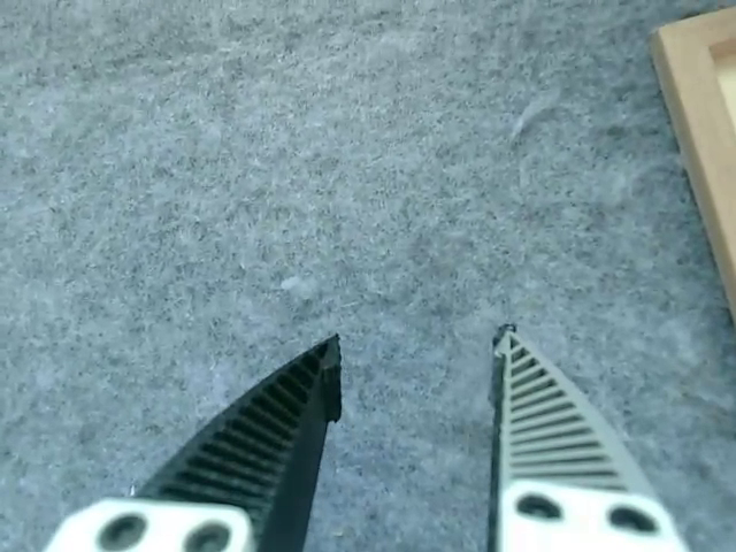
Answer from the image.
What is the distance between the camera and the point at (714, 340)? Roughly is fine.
Estimated at 130 millimeters.
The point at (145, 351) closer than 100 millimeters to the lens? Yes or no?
no
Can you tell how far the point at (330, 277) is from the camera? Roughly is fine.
Estimated at 157 millimeters.
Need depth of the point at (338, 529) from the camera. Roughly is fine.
Its depth is about 143 millimeters.
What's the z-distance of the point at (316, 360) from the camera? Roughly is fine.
Roughly 121 millimeters.
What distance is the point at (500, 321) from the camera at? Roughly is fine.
Around 144 millimeters.
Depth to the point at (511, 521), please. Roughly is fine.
Approximately 72 millimeters.
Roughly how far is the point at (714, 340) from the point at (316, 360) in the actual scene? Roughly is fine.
I get 99 millimeters.
